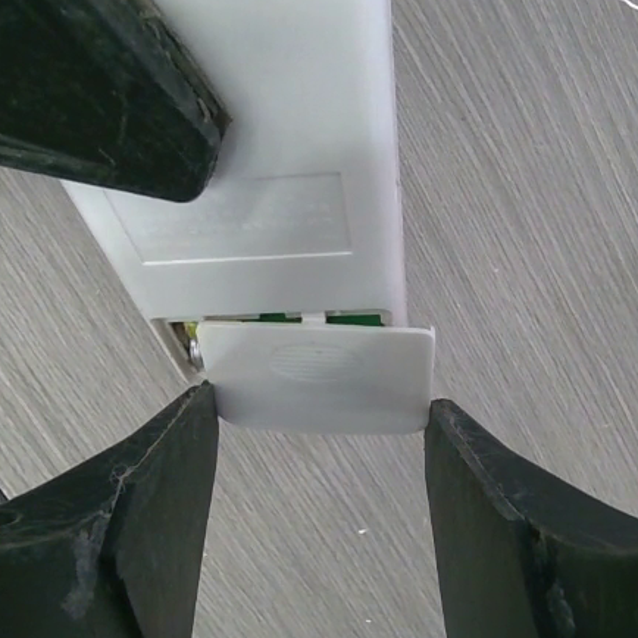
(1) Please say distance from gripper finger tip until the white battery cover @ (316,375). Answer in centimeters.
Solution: 1.3cm
